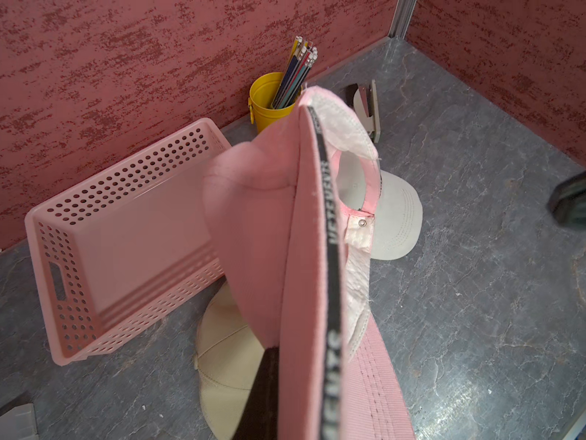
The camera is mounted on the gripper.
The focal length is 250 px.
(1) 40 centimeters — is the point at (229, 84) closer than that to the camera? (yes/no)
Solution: No.
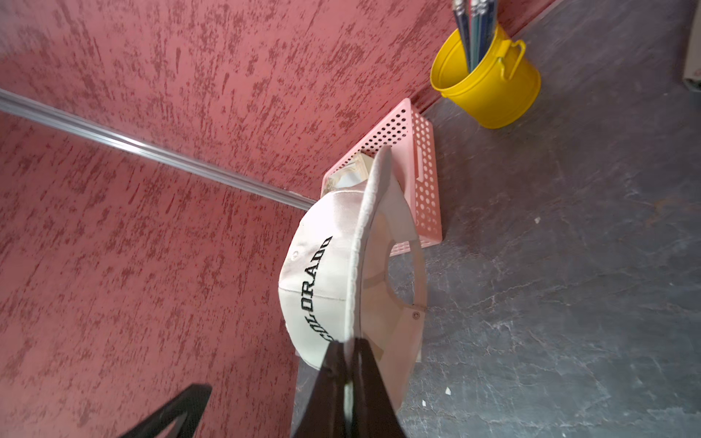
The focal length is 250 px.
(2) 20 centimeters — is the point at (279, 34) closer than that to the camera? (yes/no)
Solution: No.
